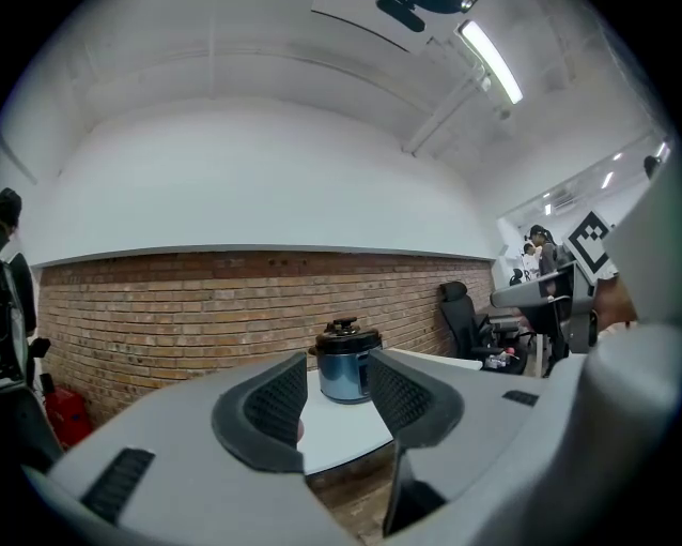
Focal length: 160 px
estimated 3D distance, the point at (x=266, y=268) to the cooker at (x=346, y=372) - 69.4 centimeters.
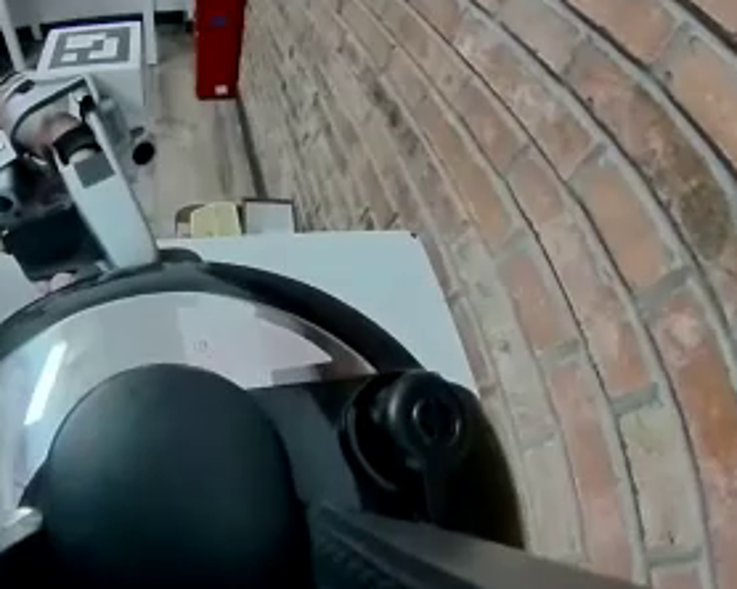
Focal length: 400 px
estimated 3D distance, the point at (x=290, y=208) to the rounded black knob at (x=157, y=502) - 97.6 centimeters.
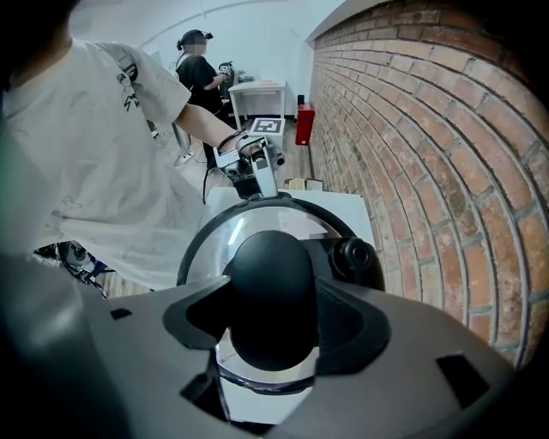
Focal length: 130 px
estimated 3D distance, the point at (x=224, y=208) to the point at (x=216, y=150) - 24.2 centimeters.
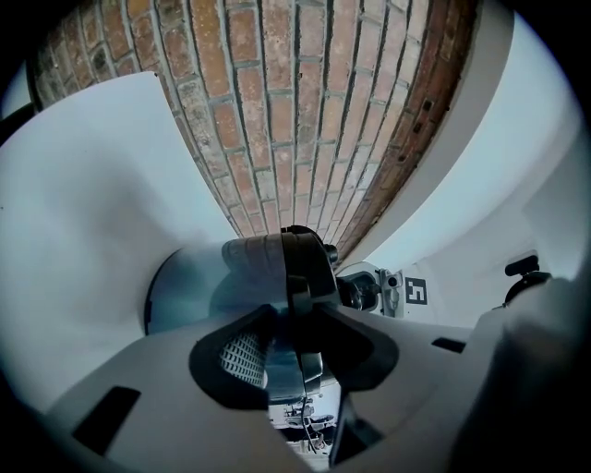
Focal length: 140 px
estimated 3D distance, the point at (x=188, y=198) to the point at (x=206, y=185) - 9.8 centimeters.
